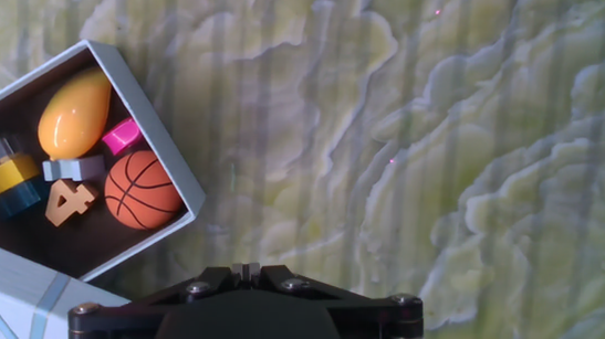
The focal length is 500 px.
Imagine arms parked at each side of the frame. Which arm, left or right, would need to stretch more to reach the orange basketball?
Right

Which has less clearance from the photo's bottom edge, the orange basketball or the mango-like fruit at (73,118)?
The orange basketball

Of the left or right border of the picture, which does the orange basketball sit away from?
Right

